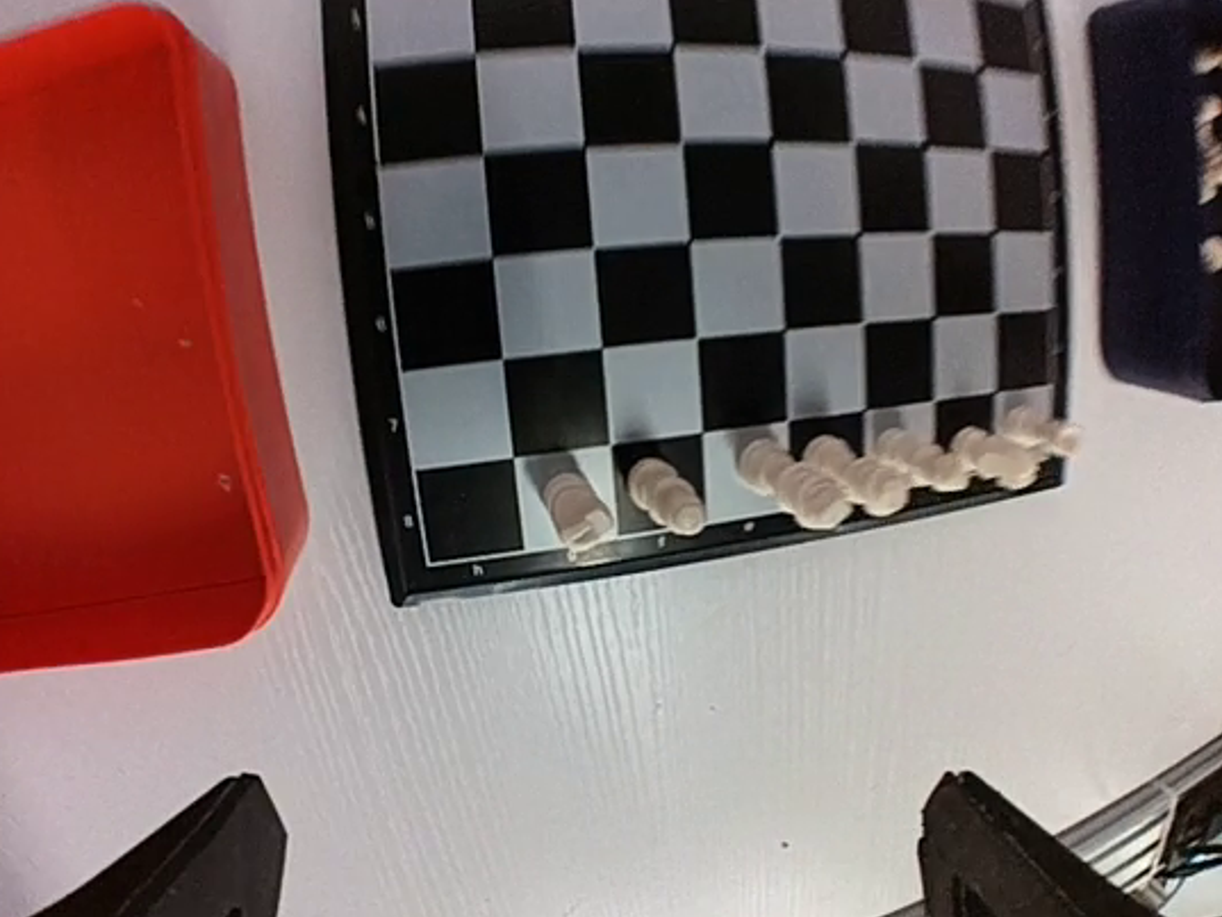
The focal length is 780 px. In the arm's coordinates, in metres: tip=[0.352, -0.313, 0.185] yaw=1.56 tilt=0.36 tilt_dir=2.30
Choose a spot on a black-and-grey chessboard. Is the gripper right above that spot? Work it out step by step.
Black-and-grey chessboard: at (674, 199)
Spot straight below the gripper: (466, 503)
Offset right in the image ~ 0.068 m
Offset up in the image ~ 0.096 m
Image right, in the arm's axes = (cos(yaw), sin(yaw)) = (cos(1.56), sin(1.56)) = (0.011, 1.000)
Image up, in the arm's axes = (-sin(yaw), cos(yaw)) = (-1.000, 0.011)
Move = offset right * image right + offset up * image up = 0.068 * (0.011, 1.000) + 0.096 * (-1.000, 0.011) = (-0.095, 0.069) m
Goal = tip + move = (0.352, -0.313) + (-0.095, 0.069) = (0.257, -0.244) m
Length of the move = sqrt((-0.095)**2 + 0.069**2) = 0.117 m
Lined up (within 0.02 m)? 0.117 >= 0.02, so no
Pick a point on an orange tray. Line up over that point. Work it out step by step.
Orange tray: at (98, 488)
Spot straight below the gripper: (466, 503)
Offset right in the image ~ -0.131 m
Offset up in the image ~ 0.007 m
Image right, in the arm's axes = (cos(yaw), sin(yaw)) = (cos(1.56), sin(1.56)) = (0.011, 1.000)
Image up, in the arm's axes = (-sin(yaw), cos(yaw)) = (-1.000, 0.011)
Move = offset right * image right + offset up * image up = -0.131 * (0.011, 1.000) + 0.007 * (-1.000, 0.011) = (-0.008, -0.131) m
Goal = tip + move = (0.352, -0.313) + (-0.008, -0.131) = (0.344, -0.444) m
Length of the move = sqrt((-0.008)**2 + (-0.131)**2) = 0.131 m
Lined up to begin with (within 0.02 m)? 0.131 >= 0.02, so no
